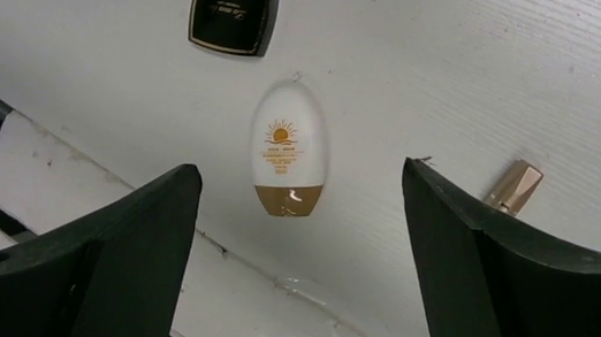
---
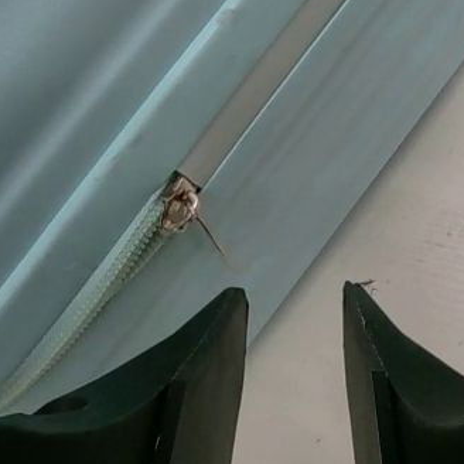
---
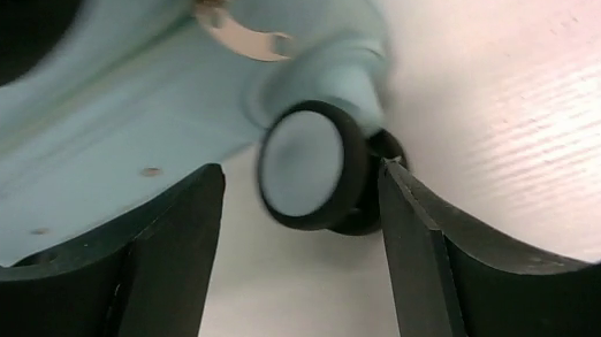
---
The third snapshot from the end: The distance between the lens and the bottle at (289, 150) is 34.1 centimetres.
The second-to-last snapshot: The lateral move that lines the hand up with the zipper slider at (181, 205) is 3.0 centimetres left.
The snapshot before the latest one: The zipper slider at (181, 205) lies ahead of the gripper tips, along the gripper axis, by 1.5 centimetres.
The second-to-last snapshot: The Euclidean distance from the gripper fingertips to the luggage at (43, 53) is 8.1 centimetres.
